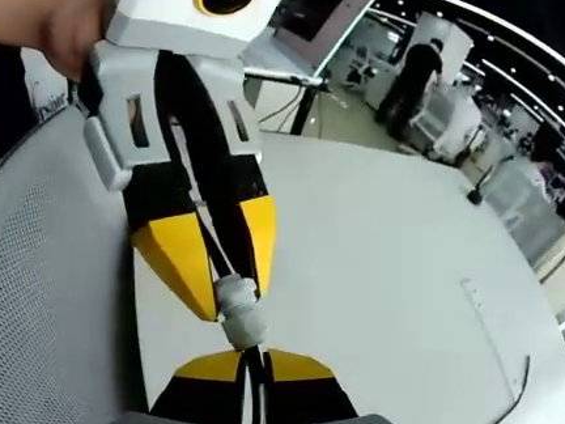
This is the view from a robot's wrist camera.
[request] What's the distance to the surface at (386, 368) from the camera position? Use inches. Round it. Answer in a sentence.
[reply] The depth of the surface at (386, 368) is 12 in.
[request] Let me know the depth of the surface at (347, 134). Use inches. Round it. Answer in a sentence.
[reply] The z-distance from the camera to the surface at (347, 134) is 111 in.
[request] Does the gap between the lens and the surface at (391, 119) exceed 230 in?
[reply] nope
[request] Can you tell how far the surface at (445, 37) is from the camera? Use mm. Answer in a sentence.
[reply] The camera is separated from the surface at (445, 37) by 3803 mm.
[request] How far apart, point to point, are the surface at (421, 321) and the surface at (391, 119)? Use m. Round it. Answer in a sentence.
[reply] The distance of the surface at (421, 321) from the surface at (391, 119) is about 3.42 m.
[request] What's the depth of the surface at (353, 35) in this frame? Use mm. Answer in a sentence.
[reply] The distance between the lens and the surface at (353, 35) is 4345 mm.
